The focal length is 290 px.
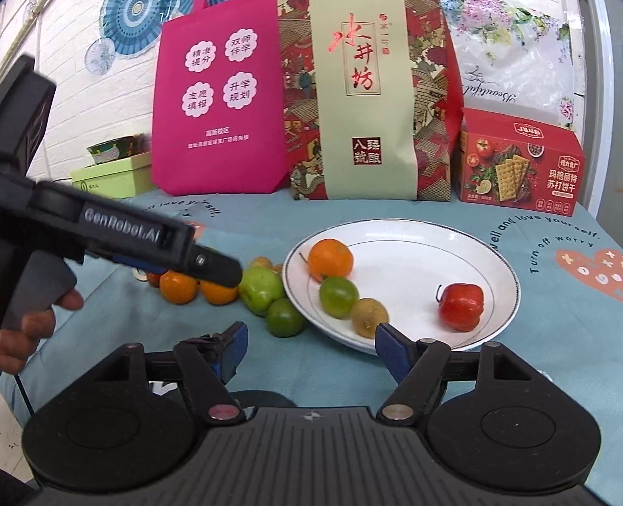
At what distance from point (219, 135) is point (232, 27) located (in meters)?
0.221

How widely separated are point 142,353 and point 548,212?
53.3 centimetres

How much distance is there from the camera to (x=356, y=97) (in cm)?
35.9

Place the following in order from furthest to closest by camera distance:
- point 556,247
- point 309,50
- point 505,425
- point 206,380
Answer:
1. point 309,50
2. point 556,247
3. point 206,380
4. point 505,425

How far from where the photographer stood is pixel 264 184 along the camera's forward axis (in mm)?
485

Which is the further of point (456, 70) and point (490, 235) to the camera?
point (456, 70)

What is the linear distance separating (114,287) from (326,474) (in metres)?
0.310

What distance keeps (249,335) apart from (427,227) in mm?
214

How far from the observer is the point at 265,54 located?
420 mm

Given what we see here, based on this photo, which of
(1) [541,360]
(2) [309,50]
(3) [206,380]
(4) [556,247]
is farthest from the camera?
(2) [309,50]

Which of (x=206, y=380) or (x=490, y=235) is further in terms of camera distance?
(x=490, y=235)

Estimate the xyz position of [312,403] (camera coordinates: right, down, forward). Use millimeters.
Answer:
(1, 85, 152)

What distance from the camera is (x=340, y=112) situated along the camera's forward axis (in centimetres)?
37.5

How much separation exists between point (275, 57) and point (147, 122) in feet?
1.427

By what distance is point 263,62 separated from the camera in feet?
1.392

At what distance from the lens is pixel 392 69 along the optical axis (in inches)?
13.31

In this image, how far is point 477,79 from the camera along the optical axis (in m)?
0.433

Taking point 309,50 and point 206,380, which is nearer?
point 206,380

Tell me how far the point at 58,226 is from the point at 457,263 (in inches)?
12.02

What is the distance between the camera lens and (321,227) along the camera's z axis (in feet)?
1.215

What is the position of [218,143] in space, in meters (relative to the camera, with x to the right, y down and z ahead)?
(-0.163, -0.192, 0.477)

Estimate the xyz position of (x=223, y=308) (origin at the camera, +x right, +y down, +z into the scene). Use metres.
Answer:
(-0.075, 0.047, 0.242)

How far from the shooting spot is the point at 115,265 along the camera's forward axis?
0.305 metres
